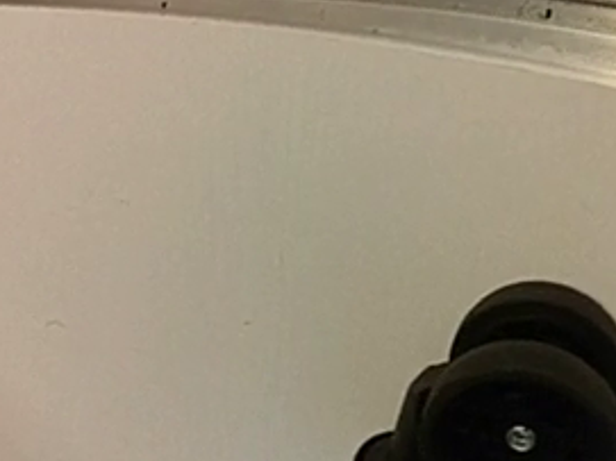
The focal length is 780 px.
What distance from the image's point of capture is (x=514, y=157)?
218mm

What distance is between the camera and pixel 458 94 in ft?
0.728

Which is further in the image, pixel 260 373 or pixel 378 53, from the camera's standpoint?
pixel 260 373

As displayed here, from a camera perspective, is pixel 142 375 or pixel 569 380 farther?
pixel 142 375

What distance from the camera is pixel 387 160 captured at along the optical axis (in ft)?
0.790

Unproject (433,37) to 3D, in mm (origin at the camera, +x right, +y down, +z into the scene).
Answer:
(36, -57, 222)

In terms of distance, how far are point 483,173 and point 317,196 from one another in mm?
60

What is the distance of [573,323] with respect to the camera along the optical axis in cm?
20.9

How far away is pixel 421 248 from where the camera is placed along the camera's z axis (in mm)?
243

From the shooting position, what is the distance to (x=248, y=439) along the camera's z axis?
0.313 m

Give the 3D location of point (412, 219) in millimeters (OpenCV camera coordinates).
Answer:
(33, -4, 242)

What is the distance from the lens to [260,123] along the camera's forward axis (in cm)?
26.3

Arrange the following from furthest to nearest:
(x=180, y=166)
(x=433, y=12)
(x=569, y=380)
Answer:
(x=180, y=166), (x=433, y=12), (x=569, y=380)

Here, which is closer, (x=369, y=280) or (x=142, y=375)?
(x=369, y=280)

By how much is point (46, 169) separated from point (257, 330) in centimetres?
12.5

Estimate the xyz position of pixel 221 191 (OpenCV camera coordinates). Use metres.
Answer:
(-0.031, -0.014, 0.280)

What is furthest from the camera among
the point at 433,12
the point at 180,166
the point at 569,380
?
the point at 180,166

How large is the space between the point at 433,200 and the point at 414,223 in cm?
1.0

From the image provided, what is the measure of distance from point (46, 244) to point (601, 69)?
0.255m

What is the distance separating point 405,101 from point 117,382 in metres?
0.199

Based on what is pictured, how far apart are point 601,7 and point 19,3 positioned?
240mm

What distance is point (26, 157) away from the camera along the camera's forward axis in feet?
1.109

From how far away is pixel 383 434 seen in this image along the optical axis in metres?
0.244
